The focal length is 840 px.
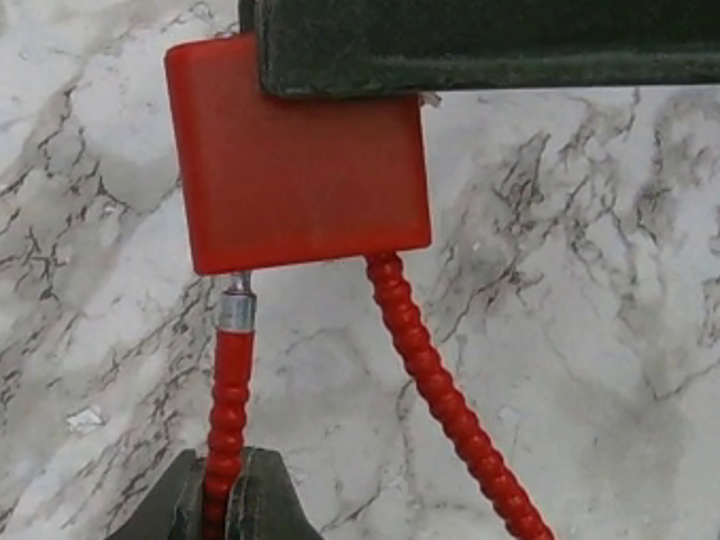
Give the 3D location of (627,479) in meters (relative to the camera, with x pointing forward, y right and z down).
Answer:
(0.292, 0.092, 0.072)

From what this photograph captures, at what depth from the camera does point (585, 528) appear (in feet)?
0.915

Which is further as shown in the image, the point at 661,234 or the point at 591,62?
the point at 661,234

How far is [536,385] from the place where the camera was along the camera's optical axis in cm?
29.6

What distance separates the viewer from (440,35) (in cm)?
10.6

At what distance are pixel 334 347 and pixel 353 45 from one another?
0.183 meters

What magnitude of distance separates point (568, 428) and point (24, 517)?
182mm

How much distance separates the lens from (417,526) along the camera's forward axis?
262 mm

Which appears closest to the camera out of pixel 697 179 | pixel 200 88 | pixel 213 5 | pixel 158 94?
pixel 200 88

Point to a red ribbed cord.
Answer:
(472, 441)

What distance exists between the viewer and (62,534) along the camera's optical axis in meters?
0.228

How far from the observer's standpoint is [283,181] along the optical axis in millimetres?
109

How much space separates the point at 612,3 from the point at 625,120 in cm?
26.4

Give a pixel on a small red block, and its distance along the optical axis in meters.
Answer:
(300,154), 0.109 meters

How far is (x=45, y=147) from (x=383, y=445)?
5.93 inches

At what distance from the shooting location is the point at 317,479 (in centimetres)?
25.8

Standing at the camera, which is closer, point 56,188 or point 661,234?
point 56,188

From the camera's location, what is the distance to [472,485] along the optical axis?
27.3 centimetres

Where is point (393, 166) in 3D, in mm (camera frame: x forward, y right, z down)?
(111, 4, -13)
